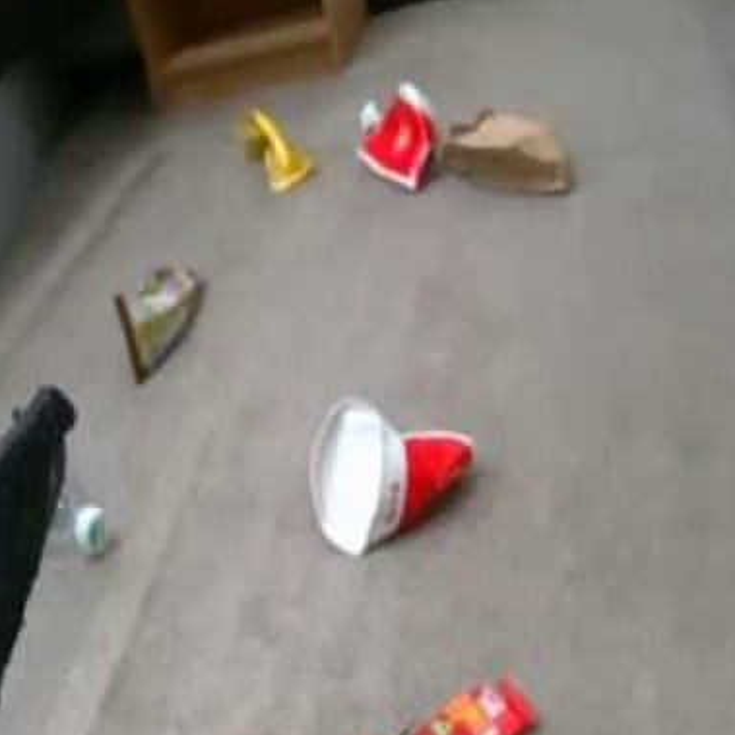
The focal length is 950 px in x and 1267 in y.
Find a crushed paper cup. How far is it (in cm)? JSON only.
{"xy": [383, 478], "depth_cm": 78.1}
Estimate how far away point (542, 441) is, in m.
0.855
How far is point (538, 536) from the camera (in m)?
0.766
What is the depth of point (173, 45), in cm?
188.6
